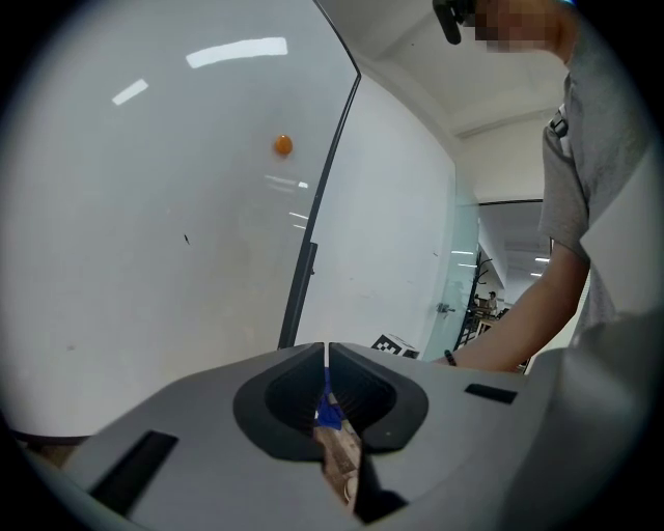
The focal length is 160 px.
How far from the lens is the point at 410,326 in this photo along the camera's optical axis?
3.568ft

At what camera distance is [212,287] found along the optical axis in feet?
0.56

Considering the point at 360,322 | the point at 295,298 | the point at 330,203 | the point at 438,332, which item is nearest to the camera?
the point at 295,298

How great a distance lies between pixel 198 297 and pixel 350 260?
686mm

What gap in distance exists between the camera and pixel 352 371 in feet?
0.26

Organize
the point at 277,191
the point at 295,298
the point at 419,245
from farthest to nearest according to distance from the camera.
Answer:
the point at 419,245, the point at 295,298, the point at 277,191

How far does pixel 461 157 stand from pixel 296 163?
2.50m

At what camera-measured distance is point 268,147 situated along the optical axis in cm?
18.1

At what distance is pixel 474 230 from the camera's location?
1506 millimetres

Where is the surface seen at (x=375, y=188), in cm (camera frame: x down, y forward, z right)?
(-44.1, 81.4, 24.8)

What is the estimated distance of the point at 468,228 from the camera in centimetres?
141.1

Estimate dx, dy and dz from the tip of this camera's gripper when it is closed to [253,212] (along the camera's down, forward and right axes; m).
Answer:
(-0.128, 0.086, -0.115)

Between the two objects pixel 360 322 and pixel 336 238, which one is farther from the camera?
pixel 360 322

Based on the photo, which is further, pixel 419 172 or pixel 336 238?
pixel 419 172

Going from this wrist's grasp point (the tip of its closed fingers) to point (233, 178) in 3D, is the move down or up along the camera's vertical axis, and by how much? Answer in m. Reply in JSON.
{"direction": "up", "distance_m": 0.159}

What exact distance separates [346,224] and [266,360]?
74.0cm

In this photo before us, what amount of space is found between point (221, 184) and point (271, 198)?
0.256 feet

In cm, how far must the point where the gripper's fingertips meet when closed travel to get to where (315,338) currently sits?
72.2

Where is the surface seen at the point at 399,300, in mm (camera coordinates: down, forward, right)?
(231, 992, 463)

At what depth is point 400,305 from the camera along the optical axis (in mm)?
1003

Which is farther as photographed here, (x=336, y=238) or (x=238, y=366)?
(x=336, y=238)

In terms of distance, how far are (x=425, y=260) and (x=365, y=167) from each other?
0.79m

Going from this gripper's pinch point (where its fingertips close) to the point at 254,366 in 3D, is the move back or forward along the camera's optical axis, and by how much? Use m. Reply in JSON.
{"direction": "back", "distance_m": 0.044}

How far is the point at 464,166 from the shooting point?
4.637 ft

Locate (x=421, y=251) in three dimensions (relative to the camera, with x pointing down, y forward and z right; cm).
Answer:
(-10.6, 104.8, 66.1)

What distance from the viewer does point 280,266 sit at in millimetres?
265
